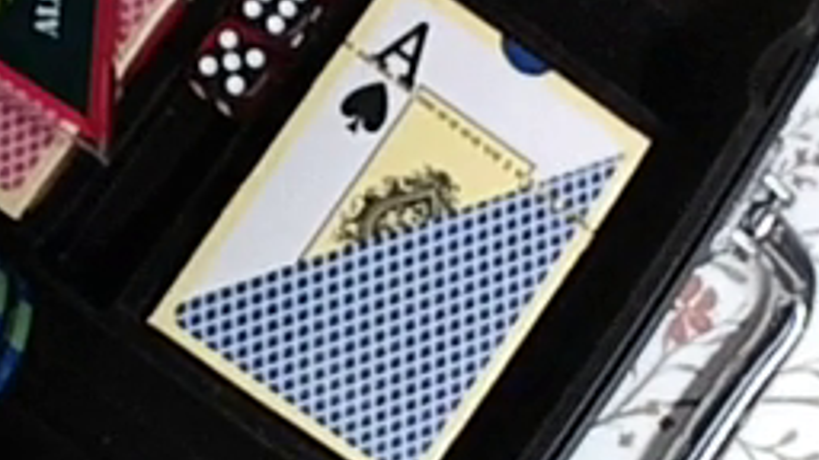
[request] 4.6 centimetres wide hole, the blue-backed card deck at (420, 212) pass or not
Return a boolean.
[reply] False
[request] Looking at this photo, what's the depth of the blue-backed card deck at (420, 212) (centimeters)? Roughly is fine.
[reply] 22 centimetres
